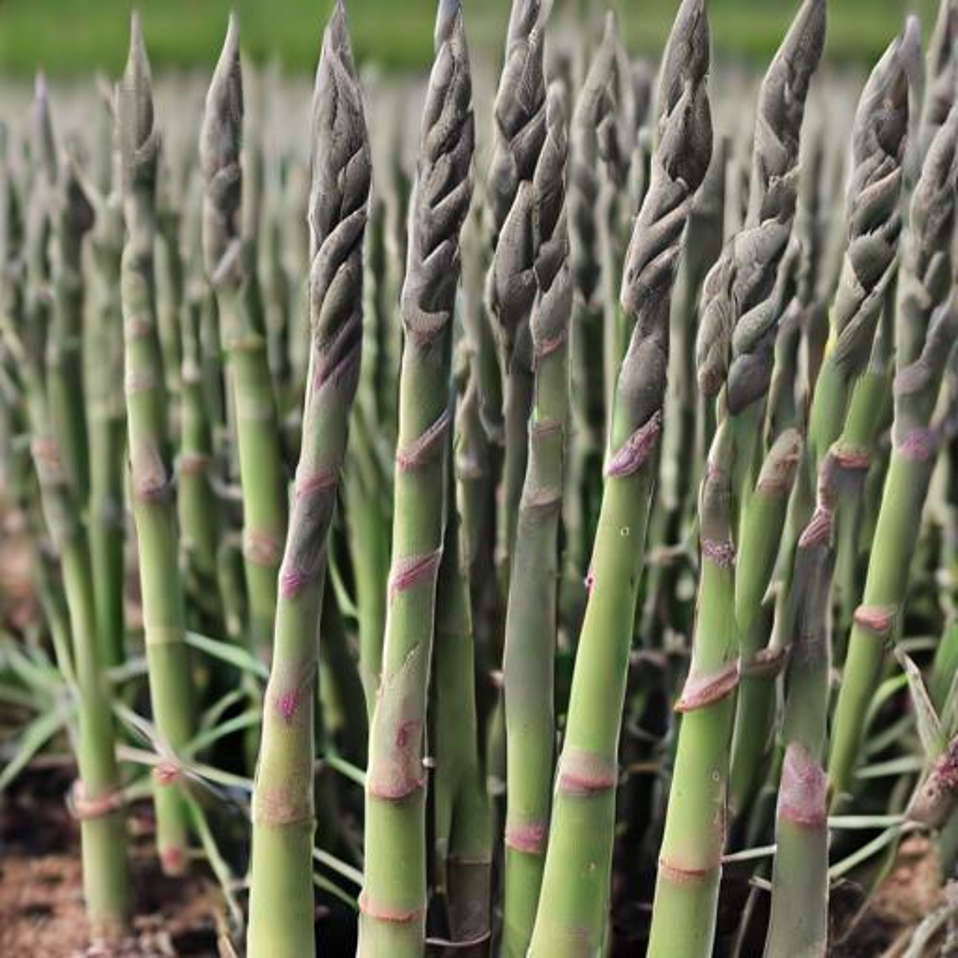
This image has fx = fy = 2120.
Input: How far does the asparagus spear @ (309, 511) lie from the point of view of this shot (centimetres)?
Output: 47 centimetres
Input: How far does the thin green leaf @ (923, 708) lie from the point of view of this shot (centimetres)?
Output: 52 centimetres
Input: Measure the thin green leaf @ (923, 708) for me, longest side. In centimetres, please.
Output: 3 centimetres
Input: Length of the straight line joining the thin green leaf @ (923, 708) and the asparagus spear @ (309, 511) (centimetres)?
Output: 16 centimetres
